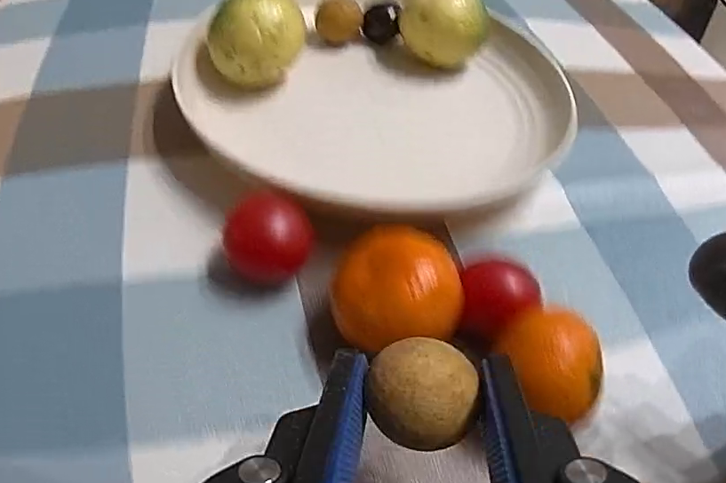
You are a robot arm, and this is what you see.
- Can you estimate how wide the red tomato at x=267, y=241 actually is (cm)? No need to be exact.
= 3
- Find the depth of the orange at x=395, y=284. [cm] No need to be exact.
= 16
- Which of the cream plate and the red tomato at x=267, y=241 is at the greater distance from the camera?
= cream plate
